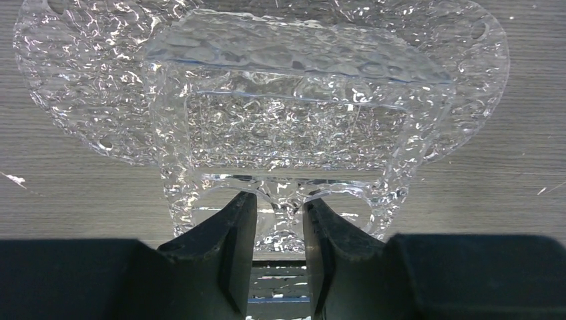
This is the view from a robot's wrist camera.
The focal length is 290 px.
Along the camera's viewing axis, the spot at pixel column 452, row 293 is 3.0 cm out.
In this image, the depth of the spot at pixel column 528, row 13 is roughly 16.2 cm.
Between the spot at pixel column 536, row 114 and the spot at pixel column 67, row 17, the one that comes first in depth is the spot at pixel column 67, row 17.
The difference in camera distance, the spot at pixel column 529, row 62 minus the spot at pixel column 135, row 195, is -4.9 cm.
